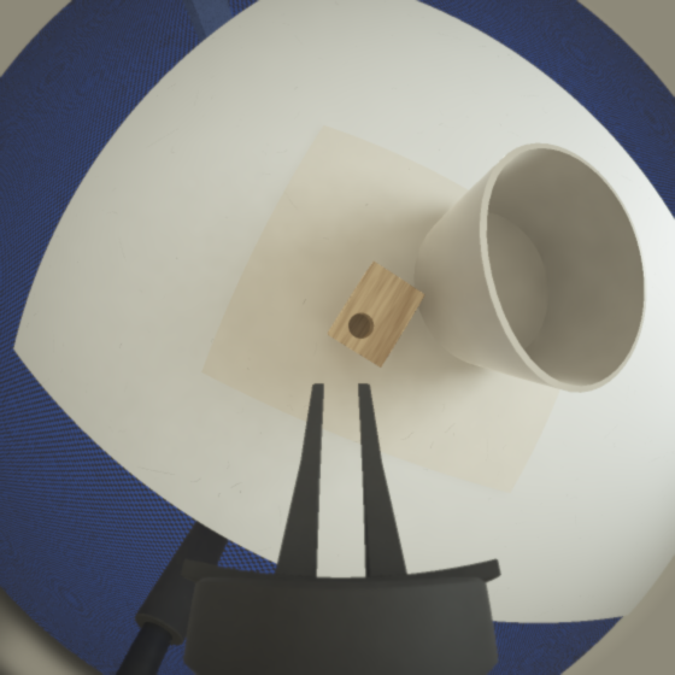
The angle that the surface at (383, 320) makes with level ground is 0°.
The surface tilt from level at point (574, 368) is 90°.
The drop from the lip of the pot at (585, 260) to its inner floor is 132 mm.
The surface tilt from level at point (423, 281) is 89°.
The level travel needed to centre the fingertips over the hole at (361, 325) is 34 mm.
